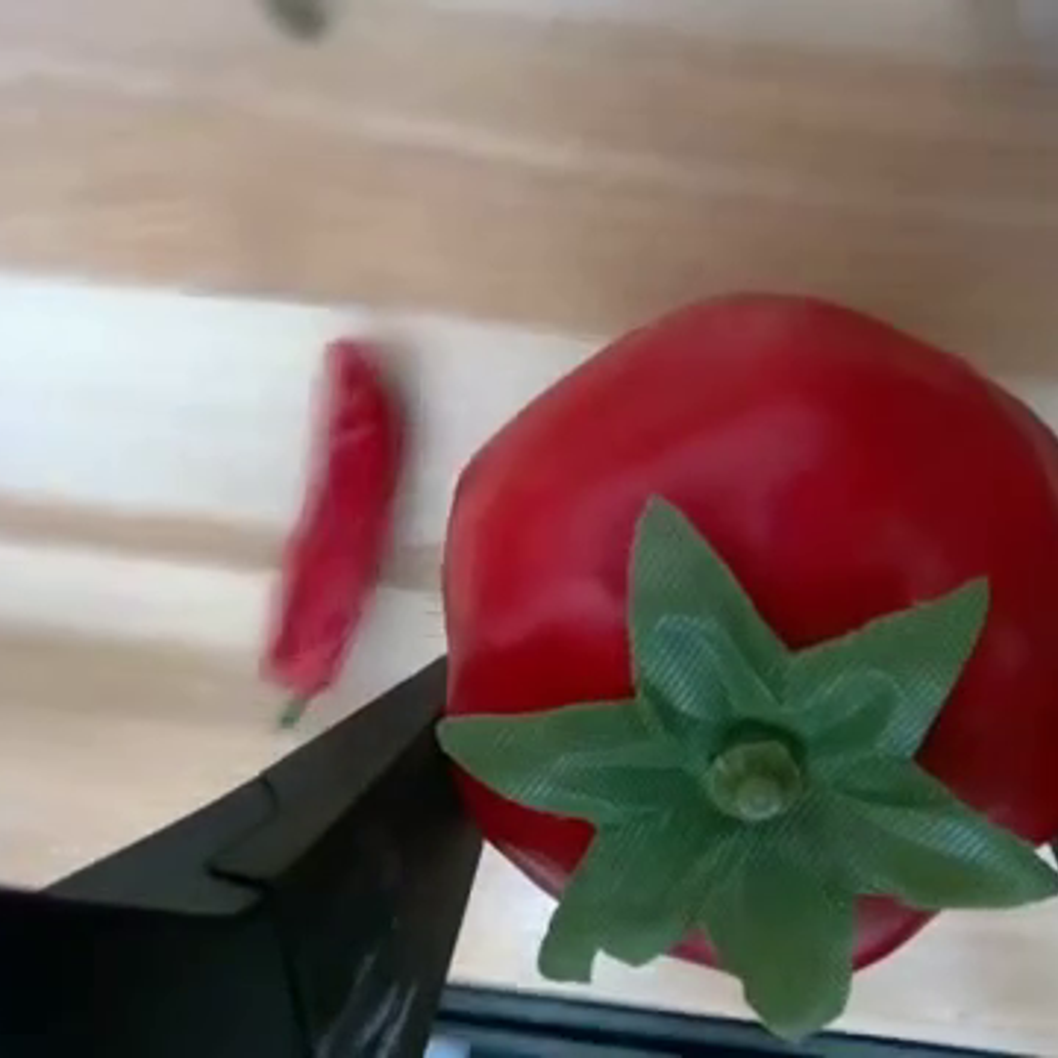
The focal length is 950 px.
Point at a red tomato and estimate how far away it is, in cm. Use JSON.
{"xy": [783, 601], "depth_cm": 7.3}
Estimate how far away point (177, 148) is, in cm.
11.6
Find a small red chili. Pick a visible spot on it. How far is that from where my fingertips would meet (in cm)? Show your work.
Where the fingertips would meet: pixel (765, 698), depth ≈ 10.9 cm
Small red chili: pixel (330, 521), depth ≈ 13.5 cm
Forward = object depth - fingertip depth = 13.5 - 10.9 = 2.6 cm
Right of the fingertips ≈ -5.9 cm
Down from the fingertips ≈ -2.1 cm
Total distance = sqrt(forward^2 + right^2 + down^2) = sqrt(2.6^2 + (-5.9)^2 + (-2.1)^2) = 6.8 cm
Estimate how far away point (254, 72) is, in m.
0.11
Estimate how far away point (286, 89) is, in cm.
11.1
